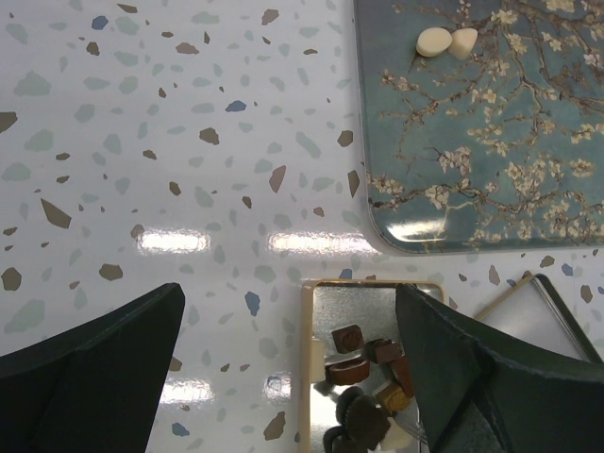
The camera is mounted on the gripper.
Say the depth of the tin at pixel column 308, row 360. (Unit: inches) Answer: The camera is separated from the tin at pixel column 308, row 360 by 12.0 in.
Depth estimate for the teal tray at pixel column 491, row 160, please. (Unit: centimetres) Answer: The camera sees the teal tray at pixel column 491, row 160 at a depth of 38.1 cm.
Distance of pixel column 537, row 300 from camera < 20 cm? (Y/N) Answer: N
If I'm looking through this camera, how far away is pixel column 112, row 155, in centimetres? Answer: The distance between the lens and pixel column 112, row 155 is 32.2 cm.
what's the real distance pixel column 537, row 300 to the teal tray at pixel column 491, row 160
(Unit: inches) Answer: The direct distance between pixel column 537, row 300 and the teal tray at pixel column 491, row 160 works out to 6.0 in.
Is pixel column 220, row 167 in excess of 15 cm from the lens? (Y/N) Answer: Y
